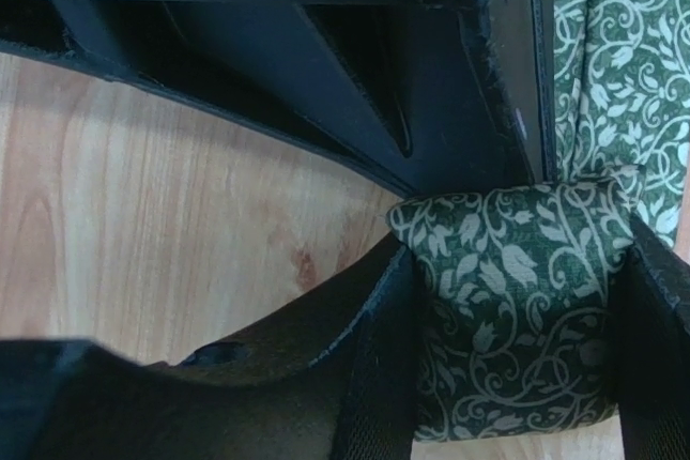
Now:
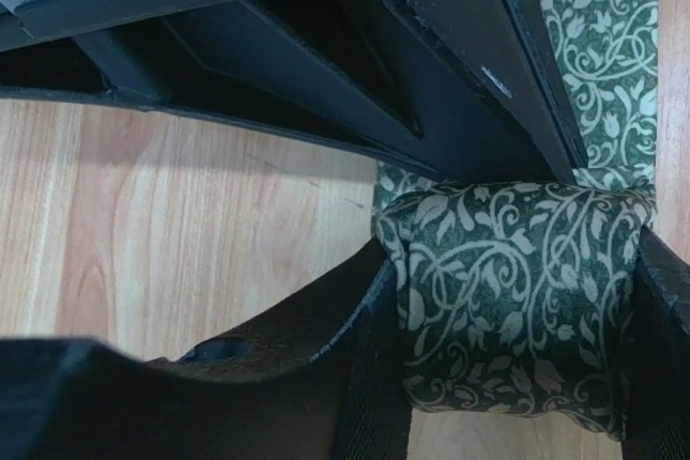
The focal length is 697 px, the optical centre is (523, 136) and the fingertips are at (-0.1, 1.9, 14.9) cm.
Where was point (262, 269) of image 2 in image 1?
[237, 211]
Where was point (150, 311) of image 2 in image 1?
[106, 251]
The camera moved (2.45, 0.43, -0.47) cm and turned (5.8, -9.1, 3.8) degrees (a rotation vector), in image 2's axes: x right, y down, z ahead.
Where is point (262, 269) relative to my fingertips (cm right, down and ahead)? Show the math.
Match in image 1: (237, 211)
Lens distortion: small
With the camera's turn undone = (237, 211) rotated by (-5.8, 9.1, -3.8) degrees = (363, 293)
Disparity in x = 363 - 262 = 101 px
Pixels from centre = 363 - 523 = -160 px
Depth = (focal length · move right - pixels from centre · move ahead) / disparity = (697 · 2.45 - (-160) · (-0.47)) / 101 = (1707.65 - 75.2) / 101 = 1632.45 / 101 = 16.2 cm
Right of the camera = (x - centre x) · depth / focal length = (262 - 523) · 16.2 / 697 = -6.1 cm
Down from the camera = (y - centre y) · depth / focal length = (269 - 136) · 16.2 / 697 = 3.1 cm
Offset = (right, down, depth) - fingertips = (-6.1, 3.1, 16.2) - (-0.1, 1.9, 14.9) = (-6.0, 1.2, 1.3) cm
Would closing now pinch that exact spot? no
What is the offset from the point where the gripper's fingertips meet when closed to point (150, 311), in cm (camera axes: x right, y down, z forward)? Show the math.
Match in image 1: (106, 251)
Lens distortion: small
With the camera's turn undone = (106, 251) rotated by (-5.8, 9.1, -3.8) degrees = (247, 336)
Disparity in x = 247 - 150 = 97 px
Pixels from centre = 247 - 523 = -276 px
Depth = (focal length · move right - pixels from centre · move ahead) / disparity = (697 · 2.45 - (-276) · (-0.47)) / 97 = (1707.65 - 129.72) / 97 = 1577.93 / 97 = 16.3 cm
Right of the camera = (x - centre x) · depth / focal length = (150 - 523) · 16.3 / 697 = -8.7 cm
Down from the camera = (y - centre y) · depth / focal length = (311 - 136) · 16.3 / 697 = 4.1 cm
Offset = (right, down, depth) - fingertips = (-8.7, 4.1, 16.3) - (-0.1, 1.9, 14.9) = (-8.6, 2.2, 1.4) cm
Would closing now pinch that exact spot? no
